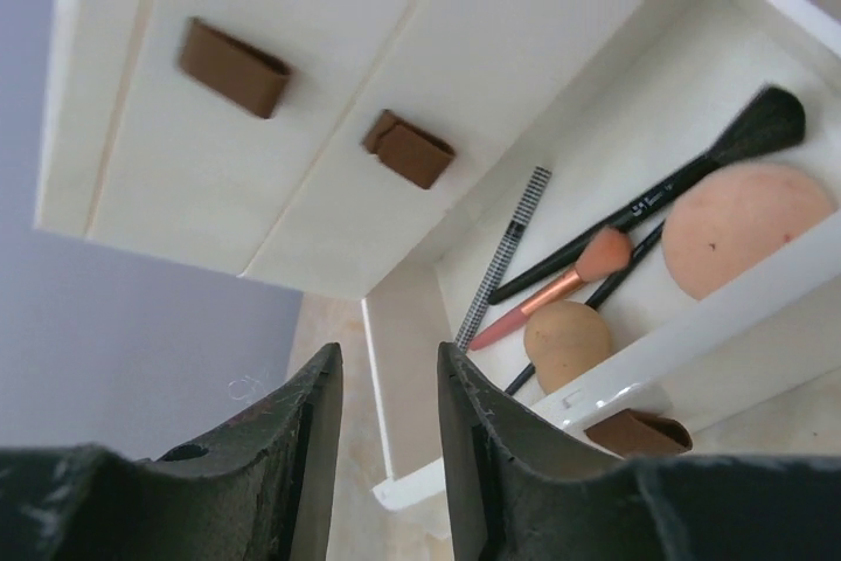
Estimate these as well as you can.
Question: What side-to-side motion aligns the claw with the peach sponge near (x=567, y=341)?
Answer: I need to move sideways to line up with the peach sponge near (x=567, y=341), and the move is 0.073m to the right.

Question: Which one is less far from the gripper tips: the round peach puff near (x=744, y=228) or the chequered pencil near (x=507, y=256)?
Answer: Between the round peach puff near (x=744, y=228) and the chequered pencil near (x=507, y=256), my fingertips are closest to the round peach puff.

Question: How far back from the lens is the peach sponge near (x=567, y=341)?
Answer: The camera sees the peach sponge near (x=567, y=341) at a depth of 0.215m.

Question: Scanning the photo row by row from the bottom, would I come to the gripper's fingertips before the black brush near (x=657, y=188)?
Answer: Yes.

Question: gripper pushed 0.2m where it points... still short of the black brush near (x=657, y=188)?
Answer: no

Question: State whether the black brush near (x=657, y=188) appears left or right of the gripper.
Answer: Measured against the claw, the black brush near (x=657, y=188) lies right.

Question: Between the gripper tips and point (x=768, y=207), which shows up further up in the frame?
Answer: Point (x=768, y=207) is further up in the frame.

